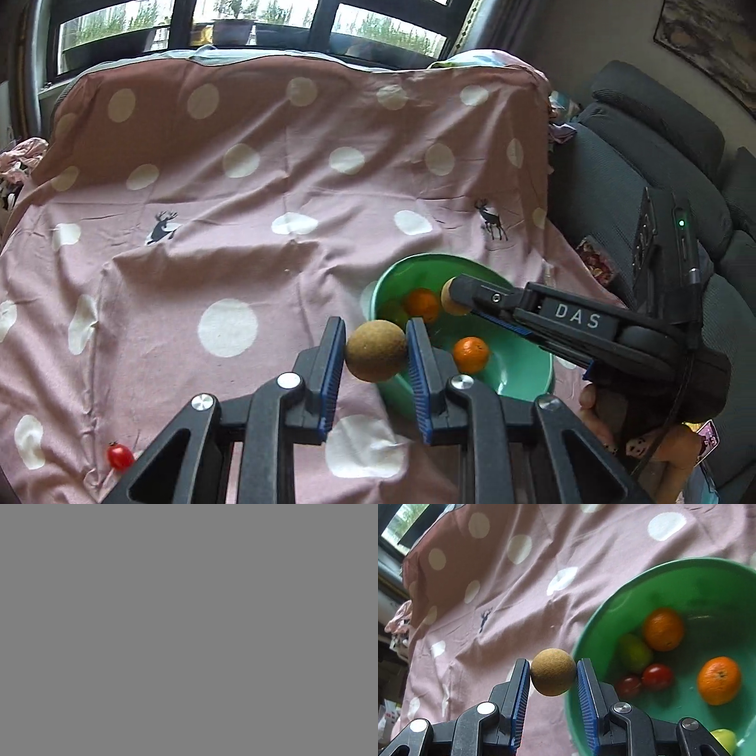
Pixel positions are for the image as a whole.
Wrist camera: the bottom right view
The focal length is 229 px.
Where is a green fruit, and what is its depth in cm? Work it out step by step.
Pixel: (635, 652)
Edges: (621, 663), (645, 642)
Size in the image = √((645 - 621)² + (663 - 642)²) = 32 px
Actual size ≈ 3.2 cm
Depth = focal length · actual size / size in the image = 229 · 3.2 / 32 = 22.9 cm
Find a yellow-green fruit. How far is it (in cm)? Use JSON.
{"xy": [724, 738], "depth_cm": 12.1}
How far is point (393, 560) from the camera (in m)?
1.220
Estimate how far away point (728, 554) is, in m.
0.229
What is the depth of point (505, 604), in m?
0.434
